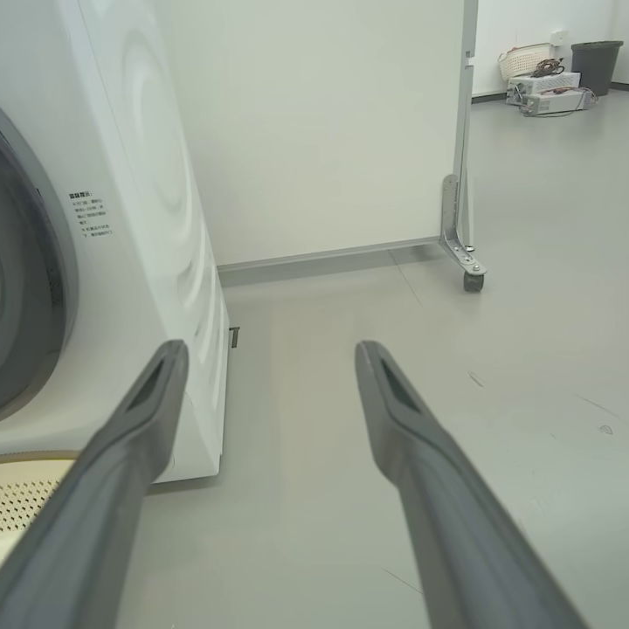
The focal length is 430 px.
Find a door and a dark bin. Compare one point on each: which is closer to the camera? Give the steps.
Door: pixel (38, 262), depth ≈ 42.1 cm
Dark bin: pixel (597, 65), depth ≈ 236.9 cm
Depths: 42.1 < 236.9
Closer to the camera: door
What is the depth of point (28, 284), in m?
0.437
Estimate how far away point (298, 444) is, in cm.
74.6
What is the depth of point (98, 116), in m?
0.392
